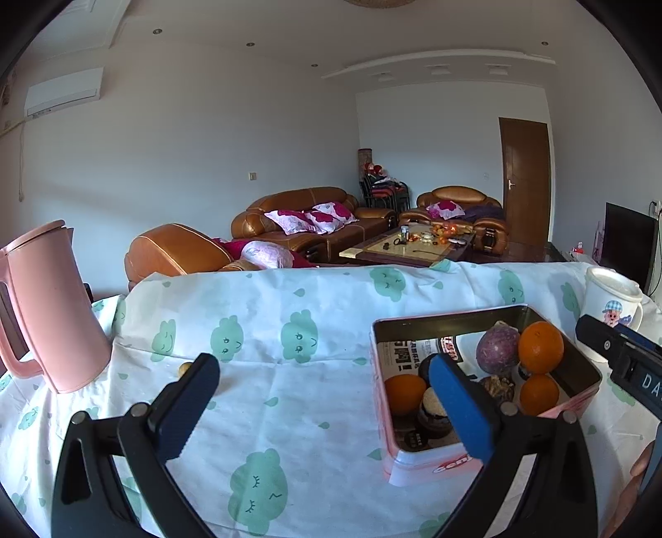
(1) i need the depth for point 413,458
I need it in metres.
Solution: 0.108 metres
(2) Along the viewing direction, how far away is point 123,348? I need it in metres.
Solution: 0.268 metres
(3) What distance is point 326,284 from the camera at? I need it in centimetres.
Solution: 31.3 centimetres
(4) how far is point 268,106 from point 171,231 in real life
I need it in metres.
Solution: 2.436 metres
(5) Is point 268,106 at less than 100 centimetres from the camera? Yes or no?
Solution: no
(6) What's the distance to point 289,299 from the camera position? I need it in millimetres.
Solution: 309 millimetres
